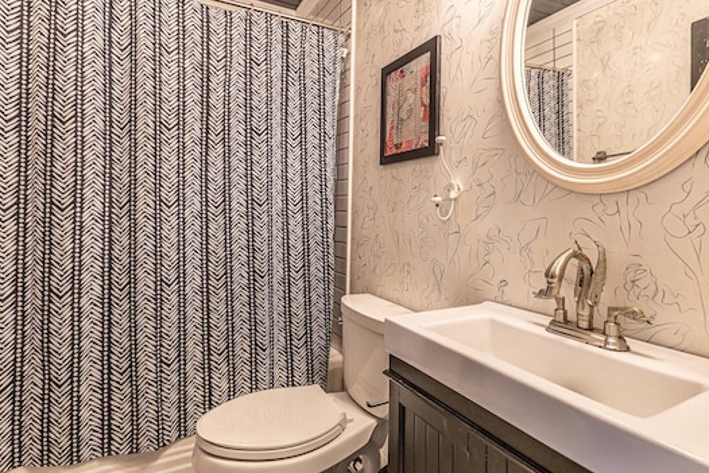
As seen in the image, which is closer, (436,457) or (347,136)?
(436,457)

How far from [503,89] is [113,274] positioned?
4.47 feet

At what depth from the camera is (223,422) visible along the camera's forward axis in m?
1.21

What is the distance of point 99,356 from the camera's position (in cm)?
138

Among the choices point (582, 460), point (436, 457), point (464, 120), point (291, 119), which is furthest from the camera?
point (291, 119)

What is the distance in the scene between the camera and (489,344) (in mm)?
989

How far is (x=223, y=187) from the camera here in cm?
158

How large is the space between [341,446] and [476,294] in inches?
23.5

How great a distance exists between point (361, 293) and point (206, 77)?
1062 millimetres

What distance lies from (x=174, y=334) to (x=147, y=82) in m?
0.92

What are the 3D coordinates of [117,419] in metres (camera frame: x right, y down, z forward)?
(-0.84, 0.65, 1.41)

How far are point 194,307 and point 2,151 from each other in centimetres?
79

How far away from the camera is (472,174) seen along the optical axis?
122 cm

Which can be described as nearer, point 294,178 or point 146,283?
point 146,283

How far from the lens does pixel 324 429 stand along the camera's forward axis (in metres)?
1.19

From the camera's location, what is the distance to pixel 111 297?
55.1 inches

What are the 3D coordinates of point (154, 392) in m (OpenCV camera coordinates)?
(-0.73, 0.57, 1.47)

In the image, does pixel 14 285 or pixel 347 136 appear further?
pixel 347 136

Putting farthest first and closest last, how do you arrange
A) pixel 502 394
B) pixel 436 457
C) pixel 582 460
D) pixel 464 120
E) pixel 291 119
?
pixel 291 119, pixel 464 120, pixel 436 457, pixel 502 394, pixel 582 460

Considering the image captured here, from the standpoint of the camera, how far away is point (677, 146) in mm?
770

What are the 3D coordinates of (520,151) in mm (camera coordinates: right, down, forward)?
(414, -212, 1057)

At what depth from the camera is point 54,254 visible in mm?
1331

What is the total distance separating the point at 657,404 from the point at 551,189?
49cm
